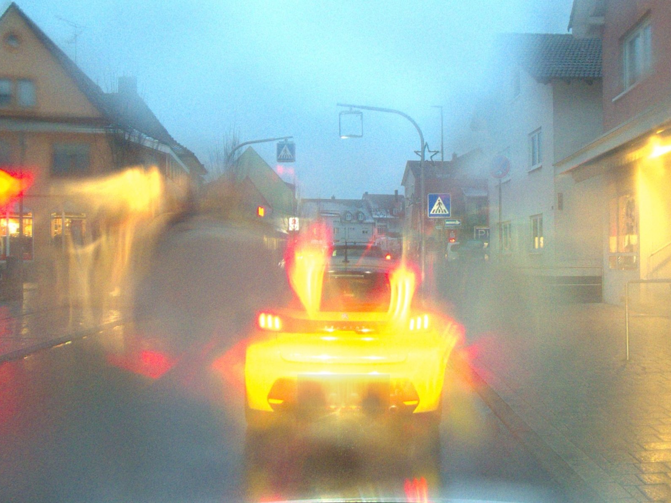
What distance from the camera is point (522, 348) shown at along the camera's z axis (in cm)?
997

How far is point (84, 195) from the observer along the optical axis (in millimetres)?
34479

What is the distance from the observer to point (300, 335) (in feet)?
17.6

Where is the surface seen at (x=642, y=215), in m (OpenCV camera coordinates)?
(6.32, -0.70, 13.69)

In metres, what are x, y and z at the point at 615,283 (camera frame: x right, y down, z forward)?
(6.82, 0.73, 16.25)

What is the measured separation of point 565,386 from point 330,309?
3.21 meters

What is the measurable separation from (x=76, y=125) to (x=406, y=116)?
1958cm

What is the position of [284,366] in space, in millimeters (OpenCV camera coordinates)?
(-394, 860, 5335)

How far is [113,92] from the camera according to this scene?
19099 mm

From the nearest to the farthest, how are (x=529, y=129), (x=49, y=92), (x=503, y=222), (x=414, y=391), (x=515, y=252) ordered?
(x=414, y=391)
(x=529, y=129)
(x=515, y=252)
(x=503, y=222)
(x=49, y=92)

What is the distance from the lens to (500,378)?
782cm

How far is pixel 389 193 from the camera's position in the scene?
72.8 ft

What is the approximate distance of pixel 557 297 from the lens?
19.5 metres

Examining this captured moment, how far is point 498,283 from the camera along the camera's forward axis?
24.0 metres

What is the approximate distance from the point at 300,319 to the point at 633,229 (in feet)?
39.6

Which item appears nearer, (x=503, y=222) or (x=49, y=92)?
(x=503, y=222)

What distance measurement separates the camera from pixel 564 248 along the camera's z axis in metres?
21.0

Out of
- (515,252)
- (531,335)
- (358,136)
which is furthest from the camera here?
(515,252)

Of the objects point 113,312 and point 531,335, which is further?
point 113,312

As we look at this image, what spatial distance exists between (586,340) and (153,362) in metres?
6.34

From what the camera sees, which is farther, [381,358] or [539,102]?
[539,102]

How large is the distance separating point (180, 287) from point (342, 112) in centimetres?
955

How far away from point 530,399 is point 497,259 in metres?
22.1
